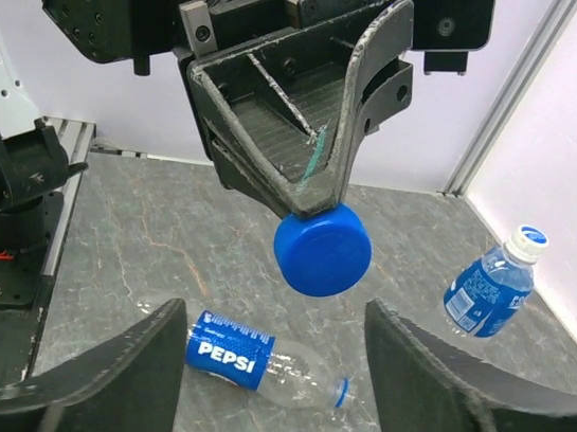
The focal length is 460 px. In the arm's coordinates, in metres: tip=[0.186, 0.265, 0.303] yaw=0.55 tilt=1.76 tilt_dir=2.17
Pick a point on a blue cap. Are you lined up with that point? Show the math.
Blue cap: pixel (321, 244)
Going straight down, the gripper lands at: (275, 307)
Error right in the image ~ 0.007 m
Error up in the image ~ 0.004 m
Image right, in the arm's axes = (cos(yaw), sin(yaw)) = (cos(0.55), sin(0.55)) = (0.853, 0.523)
Image up, in the arm's axes = (-sin(yaw), cos(yaw)) = (-0.523, 0.853)
Move = error right * image right + error up * image up = 0.007 * (0.853, 0.523) + 0.004 * (-0.523, 0.853) = (0.004, 0.007) m
Target = tip + move = (0.186, 0.265) + (0.004, 0.007) = (0.190, 0.272) m
Length of the move = sqrt(0.004**2 + 0.007**2) = 0.008 m
Lined up (within 0.02 m)? 0.008 < 0.02, so yes
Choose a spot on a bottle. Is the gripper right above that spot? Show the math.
Bottle: pixel (489, 290)
Going straight down, the gripper lands at: (275, 307)
Error right in the image ~ 0.246 m
Error up in the image ~ 0.209 m
Image right, in the arm's axes = (cos(yaw), sin(yaw)) = (cos(0.55), sin(0.55)) = (0.853, 0.523)
Image up, in the arm's axes = (-sin(yaw), cos(yaw)) = (-0.523, 0.853)
Move = error right * image right + error up * image up = 0.246 * (0.853, 0.523) + 0.209 * (-0.523, 0.853) = (0.101, 0.307) m
Target = tip + move = (0.186, 0.265) + (0.101, 0.307) = (0.287, 0.572) m
Length of the move = sqrt(0.101**2 + 0.307**2) = 0.323 m
Lined up (within 0.02 m)? 0.323 >= 0.02, so no
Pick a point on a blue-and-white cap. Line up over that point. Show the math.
Blue-and-white cap: pixel (527, 243)
Going straight down, the gripper lands at: (275, 307)
Error right in the image ~ 0.255 m
Error up in the image ~ 0.219 m
Image right, in the arm's axes = (cos(yaw), sin(yaw)) = (cos(0.55), sin(0.55)) = (0.853, 0.523)
Image up, in the arm's axes = (-sin(yaw), cos(yaw)) = (-0.523, 0.853)
Move = error right * image right + error up * image up = 0.255 * (0.853, 0.523) + 0.219 * (-0.523, 0.853) = (0.103, 0.320) m
Target = tip + move = (0.186, 0.265) + (0.103, 0.320) = (0.289, 0.585) m
Length of the move = sqrt(0.103**2 + 0.320**2) = 0.336 m
Lined up to begin with (within 0.02 m)? 0.336 >= 0.02, so no
